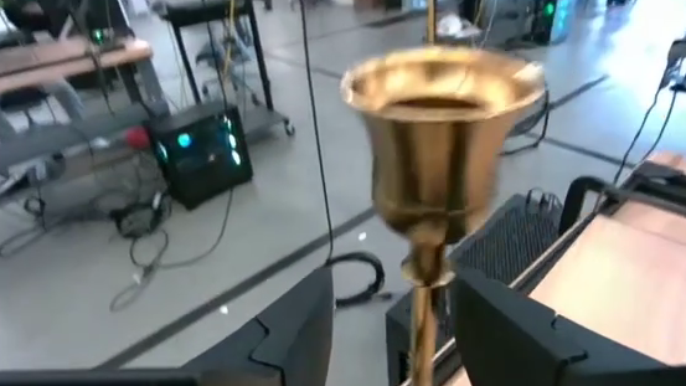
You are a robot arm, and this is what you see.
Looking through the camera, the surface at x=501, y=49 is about 4.3m away.
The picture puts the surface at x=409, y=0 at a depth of 5.6m.
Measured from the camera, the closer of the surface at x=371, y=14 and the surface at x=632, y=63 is the surface at x=632, y=63.
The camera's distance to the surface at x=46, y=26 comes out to 2.5m.
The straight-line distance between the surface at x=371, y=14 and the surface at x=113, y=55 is 4.6m.
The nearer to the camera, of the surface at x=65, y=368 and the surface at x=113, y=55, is the surface at x=65, y=368.
